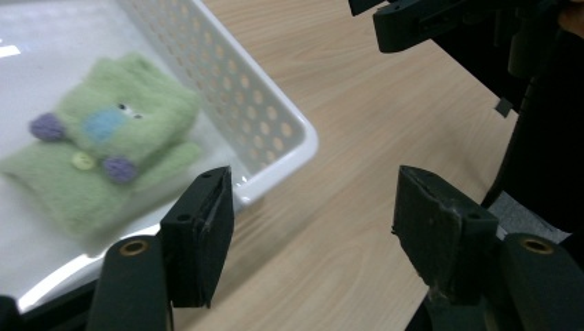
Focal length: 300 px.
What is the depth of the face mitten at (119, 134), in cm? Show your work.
Physical span ≈ 10.7 cm
Edge pixels: (41, 205), (177, 82)
Apparent span = sqrt((177 - 41)^2 + (205 - 82)^2) = 183 px
Depth = focal length * physical span / apparent span = 300 * 10.7 / 183 = 17.5 cm
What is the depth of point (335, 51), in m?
0.379
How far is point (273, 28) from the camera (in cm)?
36.1
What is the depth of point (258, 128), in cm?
21.3
